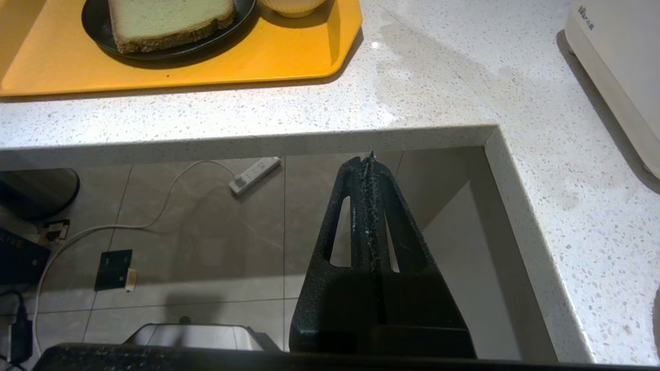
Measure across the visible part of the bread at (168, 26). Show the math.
Physical span: about 11.7 cm
Edges: (112, 26), (227, 26)
Apparent span = 227 - 112 = 115 px
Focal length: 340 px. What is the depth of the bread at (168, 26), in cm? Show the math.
Distance = focal length * physical span / apparent span = 340 * 11.7 / 115 = 34.6 cm
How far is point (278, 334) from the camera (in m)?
1.004
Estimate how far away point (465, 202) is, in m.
0.461
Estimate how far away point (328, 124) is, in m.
0.327
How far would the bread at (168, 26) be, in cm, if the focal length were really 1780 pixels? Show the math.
Distance = focal length * physical span / apparent span = 1780 * 11.7 / 115 = 181.1 cm
